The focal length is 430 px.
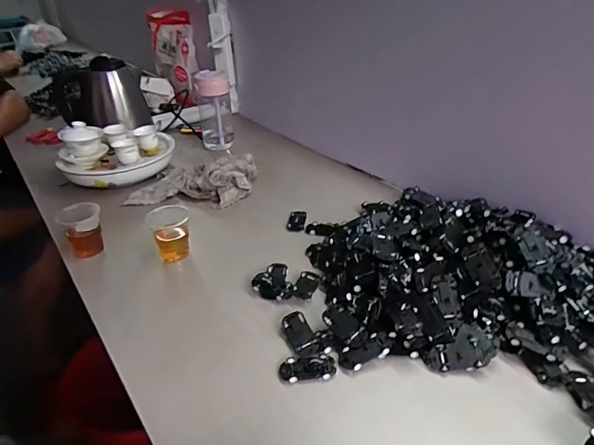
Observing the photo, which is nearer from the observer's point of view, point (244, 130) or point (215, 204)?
point (215, 204)

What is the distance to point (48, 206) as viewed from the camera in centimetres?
92.1

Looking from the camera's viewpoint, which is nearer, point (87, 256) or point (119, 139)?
point (87, 256)

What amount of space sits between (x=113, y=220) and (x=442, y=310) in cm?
61.2

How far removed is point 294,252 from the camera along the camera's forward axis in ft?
2.28

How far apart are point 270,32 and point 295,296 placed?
0.74m

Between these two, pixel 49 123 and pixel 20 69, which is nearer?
pixel 49 123

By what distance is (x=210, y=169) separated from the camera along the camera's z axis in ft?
2.87

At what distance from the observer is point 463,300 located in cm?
52.6

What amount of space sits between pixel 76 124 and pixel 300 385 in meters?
0.72

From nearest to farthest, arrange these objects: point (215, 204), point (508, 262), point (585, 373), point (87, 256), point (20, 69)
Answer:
1. point (585, 373)
2. point (508, 262)
3. point (87, 256)
4. point (215, 204)
5. point (20, 69)

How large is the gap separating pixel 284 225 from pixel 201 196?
184 millimetres

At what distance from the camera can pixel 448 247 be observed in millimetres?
563

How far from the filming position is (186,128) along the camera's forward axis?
1.16 m

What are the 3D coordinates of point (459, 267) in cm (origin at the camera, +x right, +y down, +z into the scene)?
(20.5, 5.7, 54.5)

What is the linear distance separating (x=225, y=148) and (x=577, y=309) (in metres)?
0.79

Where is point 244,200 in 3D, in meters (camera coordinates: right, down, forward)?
(-0.104, -0.044, 0.853)

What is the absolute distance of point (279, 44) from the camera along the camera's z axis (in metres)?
1.11

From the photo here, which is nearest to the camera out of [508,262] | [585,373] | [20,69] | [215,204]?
[585,373]

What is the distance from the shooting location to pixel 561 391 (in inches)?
18.40

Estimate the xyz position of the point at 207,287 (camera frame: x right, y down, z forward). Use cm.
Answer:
(-13.4, 9.7, 64.6)

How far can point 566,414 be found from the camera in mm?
444

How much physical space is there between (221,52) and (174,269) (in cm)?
71.4
